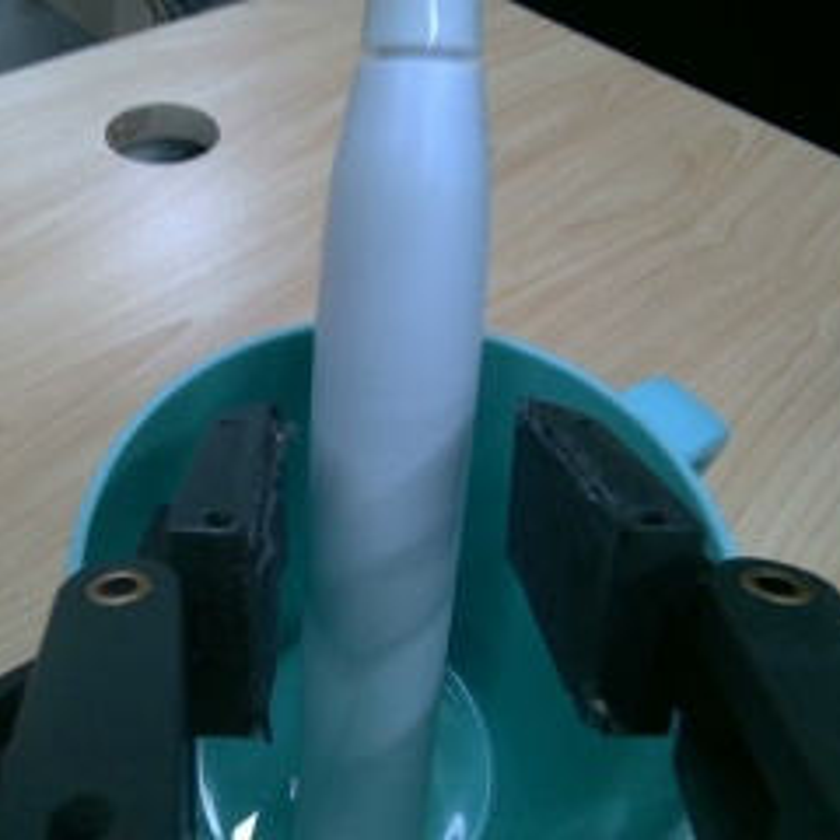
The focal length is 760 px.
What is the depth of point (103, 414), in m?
0.233
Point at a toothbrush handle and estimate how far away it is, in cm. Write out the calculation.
Location: (400, 351)
Endpoints: (312, 414), (472, 426)
Size in pixels = sqrt((472 - 312)^2 + (426 - 414)^2) = 160 px
Physical size ≈ 2.0 cm
Depth = focal length * physical size / size in pixels = 760 * 2.0 / 160 = 9.5 cm
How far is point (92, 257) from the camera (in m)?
0.278
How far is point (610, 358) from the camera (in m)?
0.265
